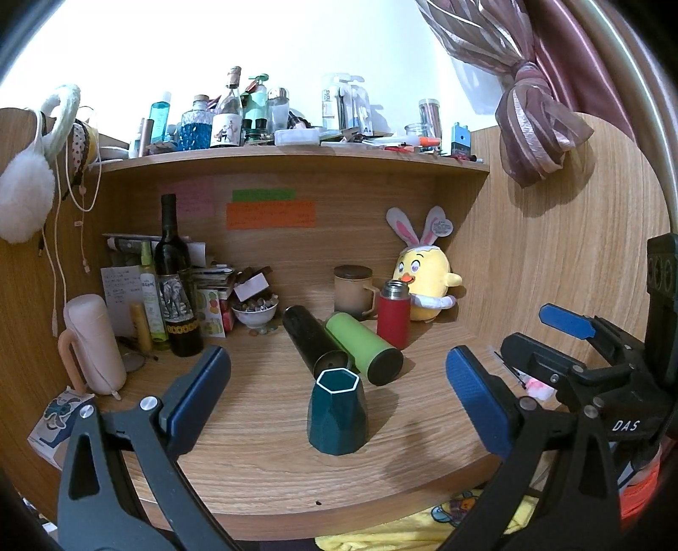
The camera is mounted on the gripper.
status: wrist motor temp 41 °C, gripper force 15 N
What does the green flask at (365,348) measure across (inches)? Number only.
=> 2.2
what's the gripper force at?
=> 15 N
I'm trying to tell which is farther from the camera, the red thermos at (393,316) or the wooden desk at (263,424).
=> red thermos
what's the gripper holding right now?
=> nothing, it's empty
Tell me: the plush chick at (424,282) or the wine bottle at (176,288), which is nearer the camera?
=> wine bottle
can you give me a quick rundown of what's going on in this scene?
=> it's a wooden desk with a curved shelf above it, seen from between robot gripper arms with blue pads. a dark teal faceted cup sits near the front, with tumblers, a mug, bottles and a yellow plush with bunny ears behind it. the shelf is crowded with bottles and small items, and a shiny curtain is tied up at the top right.
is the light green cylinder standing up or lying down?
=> lying on its side
